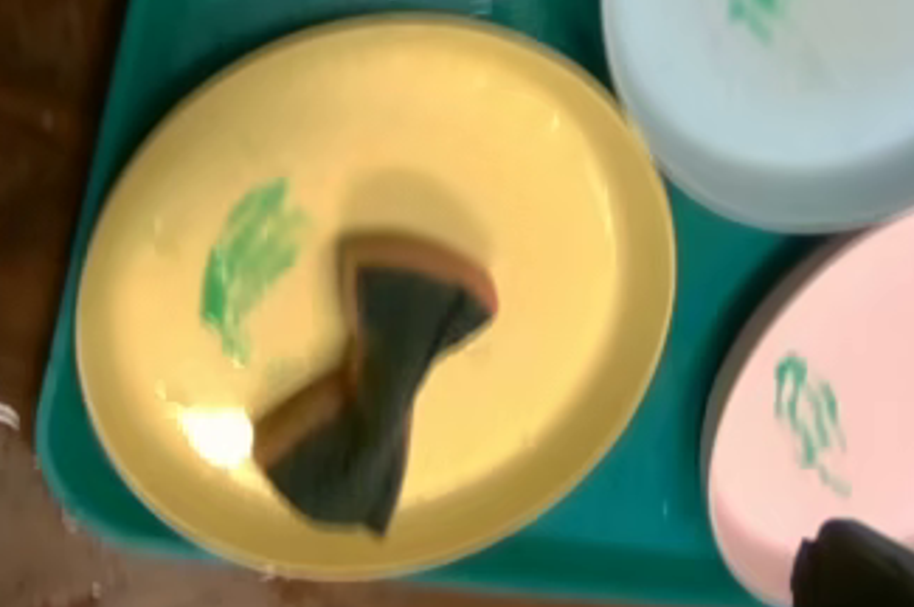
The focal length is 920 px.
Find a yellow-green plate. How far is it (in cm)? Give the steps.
Pixel: (397, 122)
Opposite edges: (121, 473), (625, 124)
Span in pixels = √((625 − 121)² + (473 − 124)²) = 613 px
Real span ≈ 18.6 cm
Distance from the camera = focal length × real span ÷ span in pixels = 920 × 18.6 ÷ 613 = 27.9 cm
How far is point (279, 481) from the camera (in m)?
0.282
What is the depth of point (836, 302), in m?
0.333
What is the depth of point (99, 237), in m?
0.256
